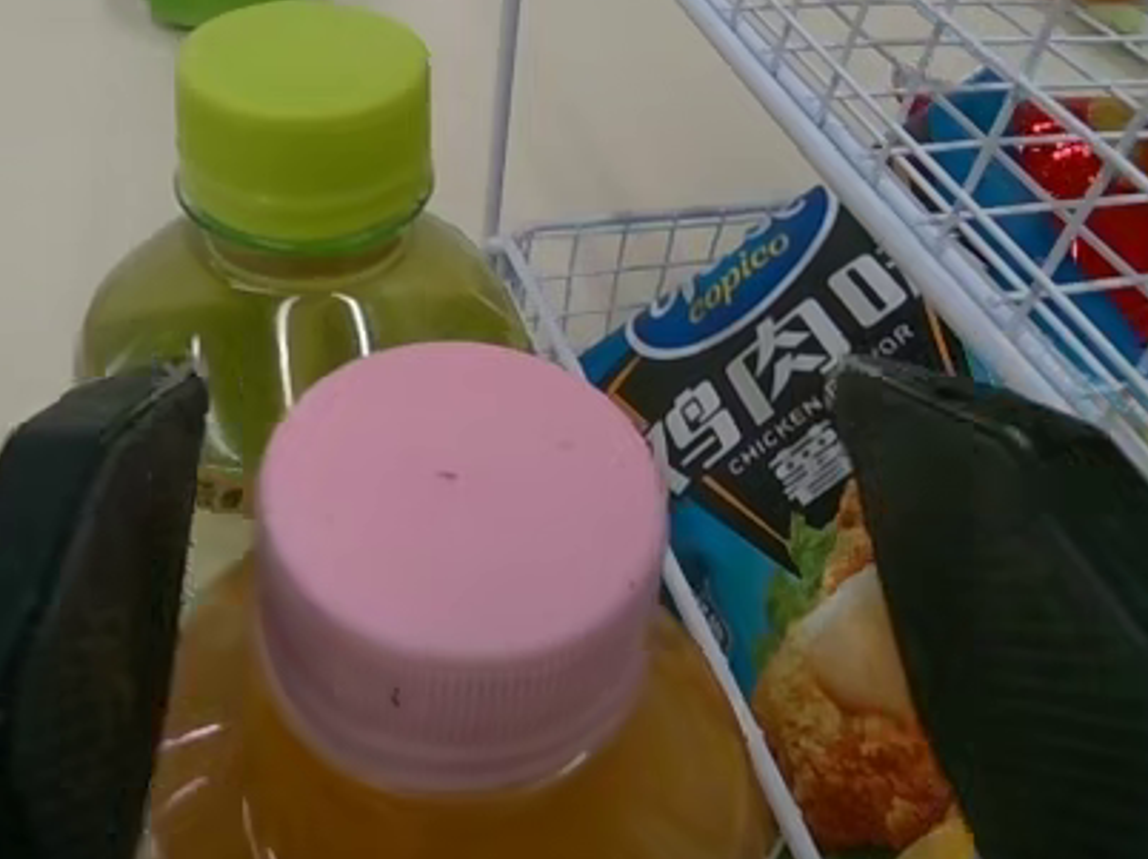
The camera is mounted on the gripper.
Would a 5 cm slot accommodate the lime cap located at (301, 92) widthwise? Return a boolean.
True
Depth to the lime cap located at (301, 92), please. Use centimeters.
12.4
